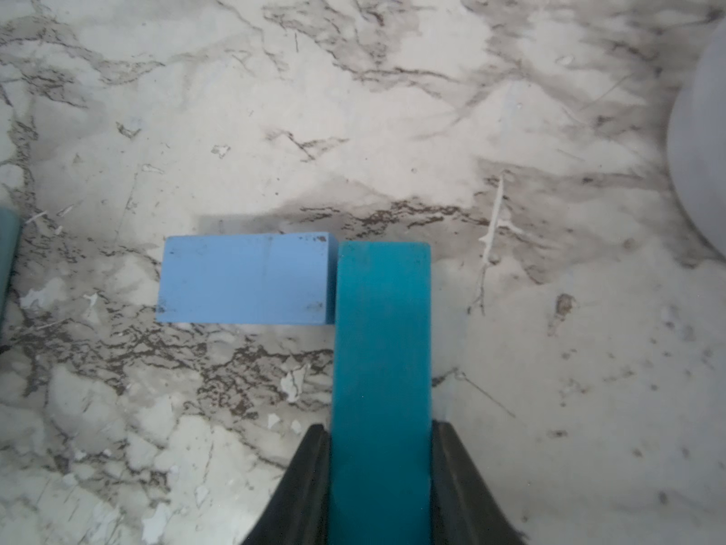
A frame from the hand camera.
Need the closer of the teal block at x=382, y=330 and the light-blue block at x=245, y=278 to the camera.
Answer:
teal block
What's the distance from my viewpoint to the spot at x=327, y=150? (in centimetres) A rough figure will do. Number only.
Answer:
12
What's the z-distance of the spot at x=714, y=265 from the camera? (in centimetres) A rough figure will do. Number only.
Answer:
9
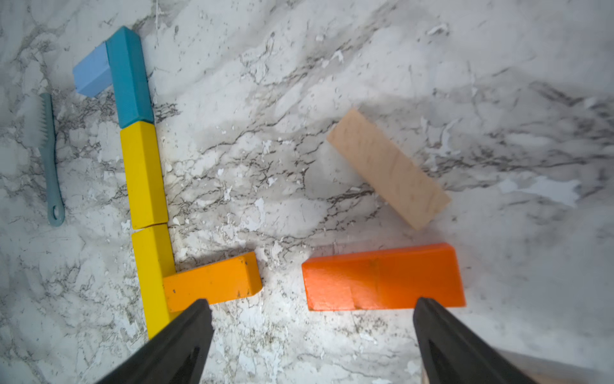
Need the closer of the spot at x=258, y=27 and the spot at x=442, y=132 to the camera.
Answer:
spot at x=442, y=132
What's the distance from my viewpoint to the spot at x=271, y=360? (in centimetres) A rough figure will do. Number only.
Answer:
17
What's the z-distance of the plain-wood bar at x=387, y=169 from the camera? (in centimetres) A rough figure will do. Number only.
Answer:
13
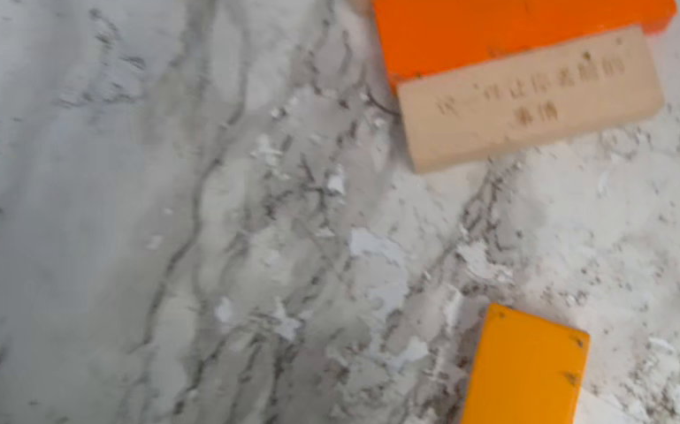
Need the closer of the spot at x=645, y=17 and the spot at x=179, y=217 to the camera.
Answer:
spot at x=645, y=17
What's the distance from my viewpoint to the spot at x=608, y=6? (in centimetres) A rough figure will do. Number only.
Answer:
17
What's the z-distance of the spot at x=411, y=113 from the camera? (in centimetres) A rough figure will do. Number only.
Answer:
18
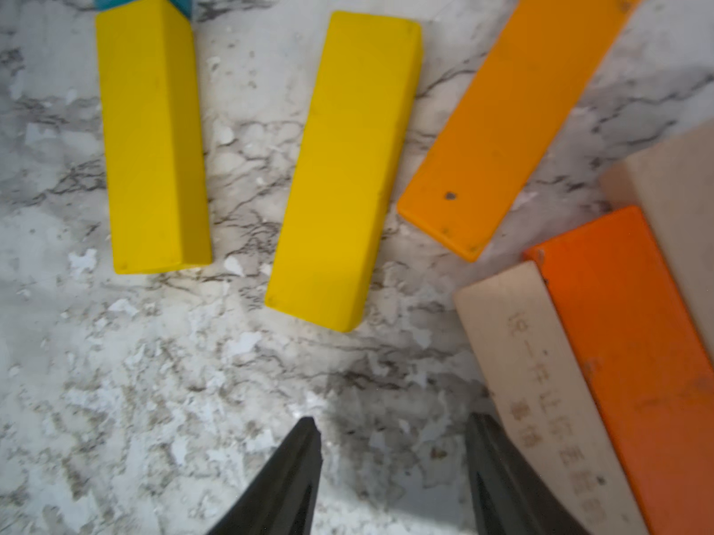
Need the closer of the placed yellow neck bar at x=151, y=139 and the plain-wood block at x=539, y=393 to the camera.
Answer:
plain-wood block
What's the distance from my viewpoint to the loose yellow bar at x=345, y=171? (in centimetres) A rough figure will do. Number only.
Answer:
10
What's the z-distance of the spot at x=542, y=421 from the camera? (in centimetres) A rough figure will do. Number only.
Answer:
8
